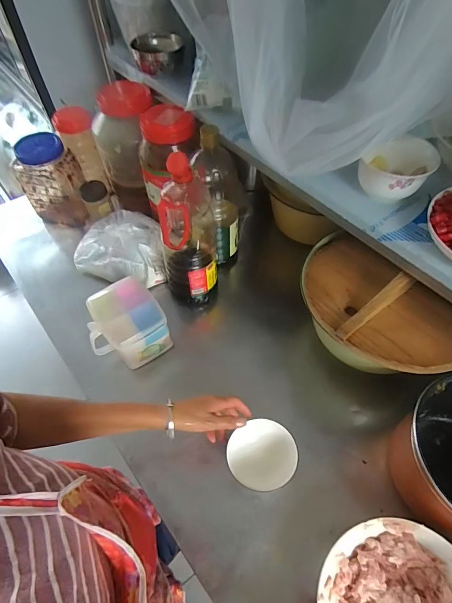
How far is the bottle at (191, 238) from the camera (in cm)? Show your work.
Opposite edges: (177, 151), (198, 307)
Actual size ≈ 30.2 cm
Size in pixels = √((198 − 177)² + (307 − 151)²) = 157 px
Focal length ≈ 350 px
Distance from the camera = focal length × actual size / size in pixels = 350 × 30.2 / 157 = 67.3 cm
